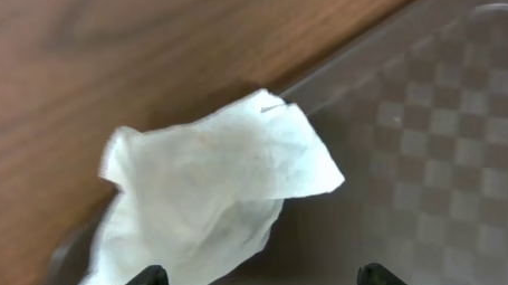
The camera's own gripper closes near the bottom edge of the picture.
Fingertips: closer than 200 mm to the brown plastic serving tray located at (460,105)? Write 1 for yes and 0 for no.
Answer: 1
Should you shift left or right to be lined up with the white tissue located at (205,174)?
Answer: left
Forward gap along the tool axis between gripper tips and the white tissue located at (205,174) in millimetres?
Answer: about 62 mm
